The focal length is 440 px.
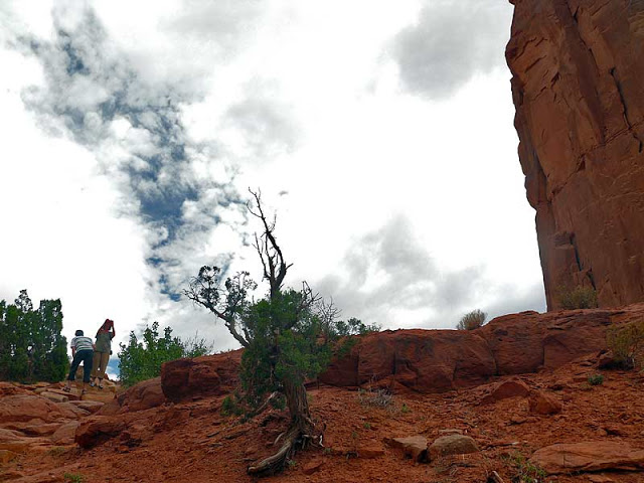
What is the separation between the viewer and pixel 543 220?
30938mm

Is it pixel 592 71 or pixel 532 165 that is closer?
pixel 592 71

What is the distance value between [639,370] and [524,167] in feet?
82.6

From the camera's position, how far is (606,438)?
7773 mm

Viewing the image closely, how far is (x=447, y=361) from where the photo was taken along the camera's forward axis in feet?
43.6

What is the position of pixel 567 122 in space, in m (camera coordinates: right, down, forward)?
(14.80, -7.20, 26.75)

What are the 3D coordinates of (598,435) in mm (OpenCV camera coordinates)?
(4939, 3463, 7918)

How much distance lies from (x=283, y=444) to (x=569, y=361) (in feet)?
26.8

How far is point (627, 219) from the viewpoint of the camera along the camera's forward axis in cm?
2247

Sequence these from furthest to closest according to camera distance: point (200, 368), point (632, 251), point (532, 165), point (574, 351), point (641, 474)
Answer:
point (532, 165) → point (632, 251) → point (200, 368) → point (574, 351) → point (641, 474)

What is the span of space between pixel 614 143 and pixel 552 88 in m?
6.35

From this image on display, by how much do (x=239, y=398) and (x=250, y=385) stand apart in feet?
1.20

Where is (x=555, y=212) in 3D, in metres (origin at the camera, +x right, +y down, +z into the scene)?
(15.15, -1.86, 28.67)

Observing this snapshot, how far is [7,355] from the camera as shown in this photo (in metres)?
29.6

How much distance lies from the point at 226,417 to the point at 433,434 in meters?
6.02

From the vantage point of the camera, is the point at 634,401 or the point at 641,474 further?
the point at 634,401

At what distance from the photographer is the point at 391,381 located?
42.9 feet

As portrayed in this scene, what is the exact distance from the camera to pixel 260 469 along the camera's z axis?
863 cm

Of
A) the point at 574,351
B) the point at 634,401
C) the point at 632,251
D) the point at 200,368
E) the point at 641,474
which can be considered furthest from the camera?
the point at 632,251

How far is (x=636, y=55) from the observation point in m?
22.9

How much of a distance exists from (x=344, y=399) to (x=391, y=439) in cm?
302

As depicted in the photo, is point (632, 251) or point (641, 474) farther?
point (632, 251)

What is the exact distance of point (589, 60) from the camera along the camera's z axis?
2561 centimetres
